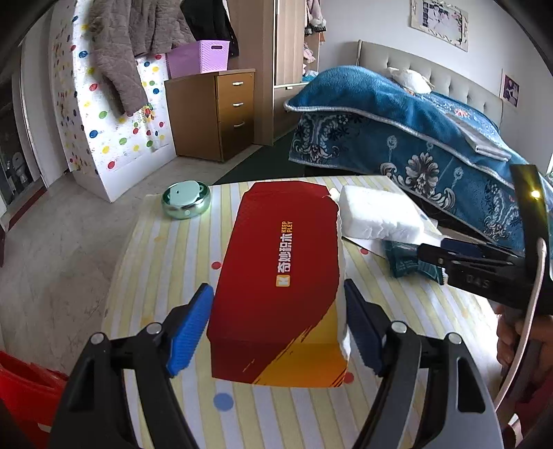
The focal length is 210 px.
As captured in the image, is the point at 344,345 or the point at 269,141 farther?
the point at 269,141

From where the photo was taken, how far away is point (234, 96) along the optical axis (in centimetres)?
107.1

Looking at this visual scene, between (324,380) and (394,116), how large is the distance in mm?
447

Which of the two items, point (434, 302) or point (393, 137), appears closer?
point (434, 302)

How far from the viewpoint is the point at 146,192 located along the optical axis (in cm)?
106.1

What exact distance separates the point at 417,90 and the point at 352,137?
1664mm

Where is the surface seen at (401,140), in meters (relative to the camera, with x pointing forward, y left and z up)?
(0.380, -0.277, 0.207)

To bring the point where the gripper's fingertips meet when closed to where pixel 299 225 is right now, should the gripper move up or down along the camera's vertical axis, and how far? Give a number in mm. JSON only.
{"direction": "up", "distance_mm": 40}

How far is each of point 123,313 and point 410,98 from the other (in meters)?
0.59

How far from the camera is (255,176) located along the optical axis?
115.3 cm

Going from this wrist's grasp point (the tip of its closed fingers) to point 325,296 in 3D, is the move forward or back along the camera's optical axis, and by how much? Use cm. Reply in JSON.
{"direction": "back", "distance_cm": 2.9}

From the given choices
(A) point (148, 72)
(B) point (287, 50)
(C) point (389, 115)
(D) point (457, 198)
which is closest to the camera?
(C) point (389, 115)

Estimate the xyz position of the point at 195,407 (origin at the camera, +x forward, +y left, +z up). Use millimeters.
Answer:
(107, 59, -126)

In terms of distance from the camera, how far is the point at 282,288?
10.8cm

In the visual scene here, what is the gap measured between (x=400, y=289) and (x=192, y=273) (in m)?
0.21

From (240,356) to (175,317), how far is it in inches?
1.43

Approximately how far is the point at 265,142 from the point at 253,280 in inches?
59.69

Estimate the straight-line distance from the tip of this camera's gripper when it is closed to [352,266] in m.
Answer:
0.11

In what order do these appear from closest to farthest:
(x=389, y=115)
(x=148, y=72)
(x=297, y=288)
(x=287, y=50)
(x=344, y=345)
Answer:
(x=344, y=345) < (x=297, y=288) < (x=389, y=115) < (x=148, y=72) < (x=287, y=50)

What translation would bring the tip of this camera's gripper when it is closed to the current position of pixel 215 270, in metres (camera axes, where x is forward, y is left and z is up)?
(0.071, 0.059, -0.001)

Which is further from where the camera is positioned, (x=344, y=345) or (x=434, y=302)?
(x=434, y=302)

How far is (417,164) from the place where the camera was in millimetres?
393

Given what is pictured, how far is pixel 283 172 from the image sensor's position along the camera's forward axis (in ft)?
3.96

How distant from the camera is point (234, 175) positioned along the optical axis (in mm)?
1160

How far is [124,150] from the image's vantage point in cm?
94.8

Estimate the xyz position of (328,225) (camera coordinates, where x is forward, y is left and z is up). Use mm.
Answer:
(137, -34, 5)

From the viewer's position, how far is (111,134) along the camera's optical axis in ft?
2.71
